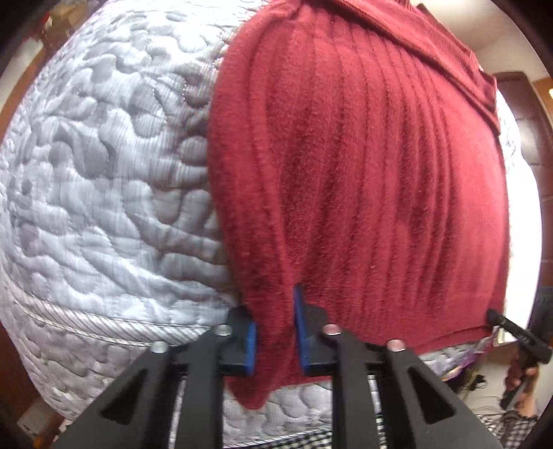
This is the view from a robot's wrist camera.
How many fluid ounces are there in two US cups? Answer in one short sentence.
Two US cups hold 16 US fluid ounces.
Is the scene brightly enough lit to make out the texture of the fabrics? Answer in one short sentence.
Yes, the light is good enough to see the fabric textures clearly.
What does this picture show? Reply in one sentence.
A gripper with dark fingers and blue tips is at the edge of a red ribbed garment or cloth spread over a silvery-grey quilted cover, with part of another gripper visible at the right.
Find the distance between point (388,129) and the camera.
12.1 centimeters
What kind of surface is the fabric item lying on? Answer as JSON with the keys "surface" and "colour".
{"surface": "quilted cover", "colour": "silvery grey"}
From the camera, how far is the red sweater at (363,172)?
11.7 centimeters
